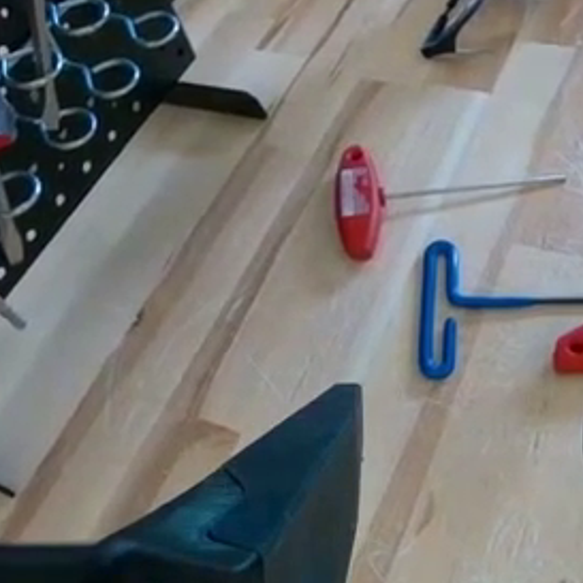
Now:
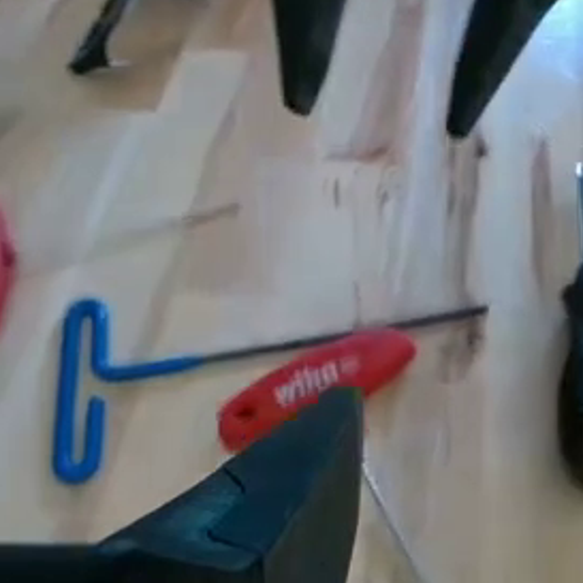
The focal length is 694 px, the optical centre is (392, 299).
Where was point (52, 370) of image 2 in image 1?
[415, 292]
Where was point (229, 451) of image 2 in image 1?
[561, 376]
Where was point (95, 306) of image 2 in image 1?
[448, 247]
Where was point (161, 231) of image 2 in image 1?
[499, 194]
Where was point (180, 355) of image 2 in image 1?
[516, 295]
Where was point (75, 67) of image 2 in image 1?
[425, 51]
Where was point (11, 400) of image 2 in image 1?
[385, 310]
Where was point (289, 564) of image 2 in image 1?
on the gripper
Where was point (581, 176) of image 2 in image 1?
out of view
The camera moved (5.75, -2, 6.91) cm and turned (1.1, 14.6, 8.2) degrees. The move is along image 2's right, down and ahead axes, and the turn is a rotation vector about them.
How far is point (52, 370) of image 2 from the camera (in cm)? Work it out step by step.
In image 1: (415, 292)
Lens distortion: small
With the camera's turn undone = (415, 292) rotated by (-1.1, -14.6, -8.2) degrees = (236, 315)
Parallax in x = 236 - 52 = 184 px
Pixels from centre = 236 - 392 = -156 px
Depth = (focal length * move right - pixels from centre * move ahead) / parallax = (694 * 5.75 - (-156) * 6.91) / 184 = (3990.5 - (-1077.96)) / 184 = 5068.46 / 184 = 27.5 cm
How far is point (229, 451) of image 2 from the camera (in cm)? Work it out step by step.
In image 1: (561, 376)
Lens distortion: small
With the camera's turn undone = (561, 376) rotated by (-1.1, -14.6, -8.2) degrees = (392, 375)
Parallax in x = 392 - 229 = 163 px
Pixels from centre = 392 - 392 = 0 px
Depth = (focal length * move right - pixels from centre * move ahead) / parallax = (694 * 5.75 - 0 * 6.91) / 163 = (3990.5 - 0) / 163 = 3990.5 / 163 = 24.5 cm
